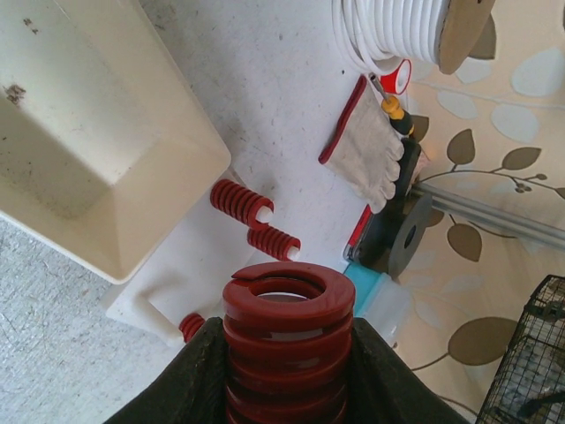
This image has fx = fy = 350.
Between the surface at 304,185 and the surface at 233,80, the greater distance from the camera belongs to the surface at 304,185.
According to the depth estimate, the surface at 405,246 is 29.5 inches from the camera.
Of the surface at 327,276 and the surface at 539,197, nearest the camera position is the surface at 327,276.
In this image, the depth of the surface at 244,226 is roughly 14.6 inches.
